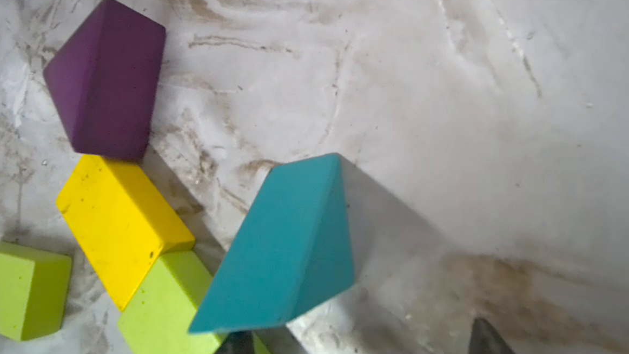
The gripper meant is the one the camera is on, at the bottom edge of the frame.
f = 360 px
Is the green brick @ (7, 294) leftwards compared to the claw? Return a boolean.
true
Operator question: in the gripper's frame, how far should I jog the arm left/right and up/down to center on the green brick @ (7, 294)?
left: 151 mm / down: 38 mm
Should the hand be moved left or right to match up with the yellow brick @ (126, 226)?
left
